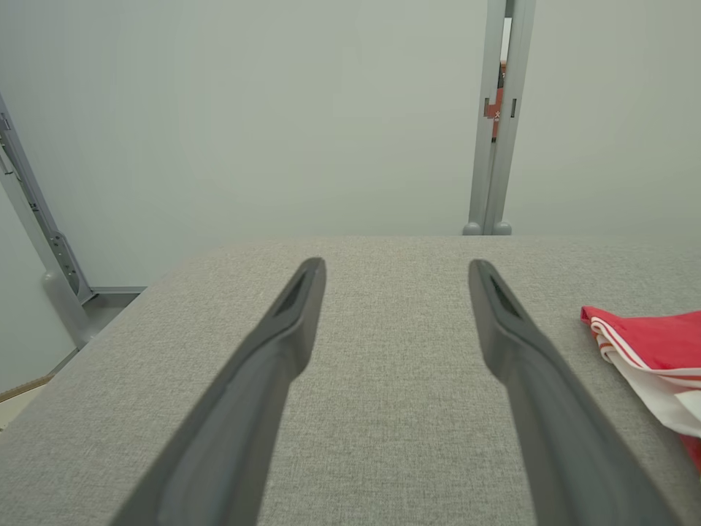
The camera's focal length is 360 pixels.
Query: In this picture, how far from the camera is the spot at 640,385?
Result: approximately 21.2 cm
Query: How far is the spot at 393,427 from me, looking through this camera?
Result: approximately 22.4 cm
Query: Can you tell me which is farther away, the spot at 443,358 or the spot at 700,61?
Result: the spot at 700,61
Query: Say whether the spot at 46,398 is located less than 50 cm from the camera that shot this. Return a boolean.
Result: true
Query: the camera and the spot at 55,448 less than 60 cm apart? Return a boolean.
Result: true
Query: I need to know: is the spot at 369,326 over 14 cm from the camera? Return a boolean.
Result: true
Query: Estimate the true distance between the spot at 700,61 and the spot at 443,358.
Result: approximately 79.3 cm
